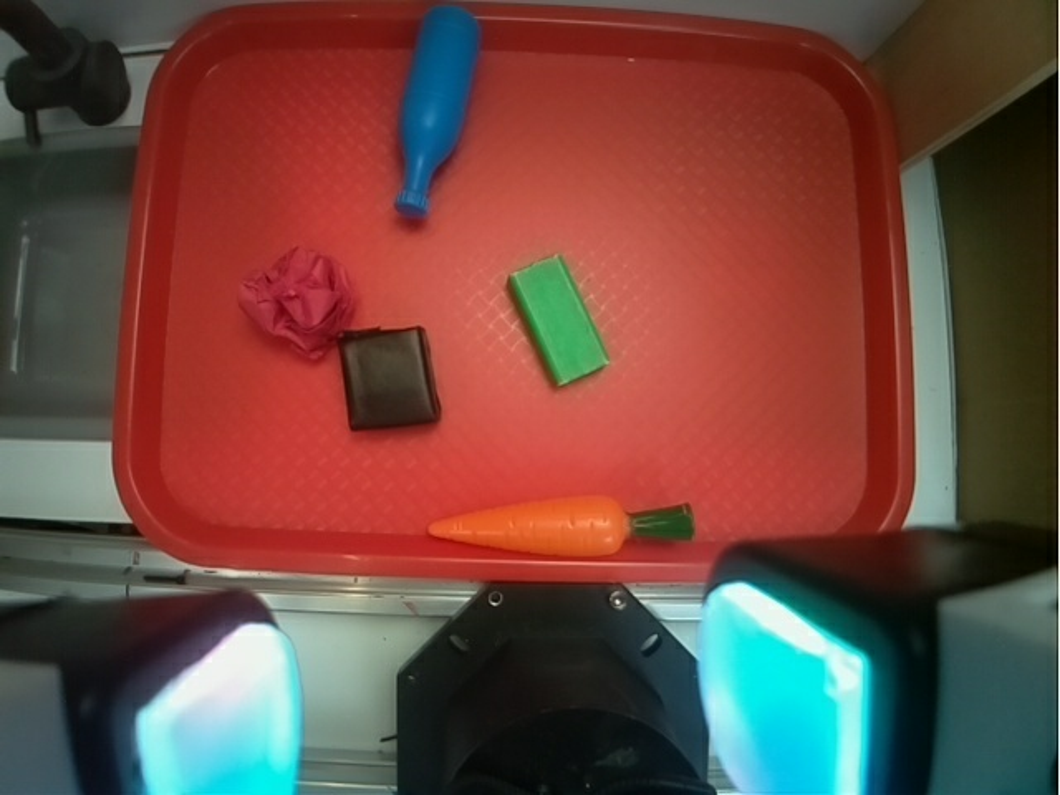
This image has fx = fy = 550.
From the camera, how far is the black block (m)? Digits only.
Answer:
0.253
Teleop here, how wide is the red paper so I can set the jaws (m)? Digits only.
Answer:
0.044
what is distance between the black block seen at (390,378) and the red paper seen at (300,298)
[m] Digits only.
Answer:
0.052
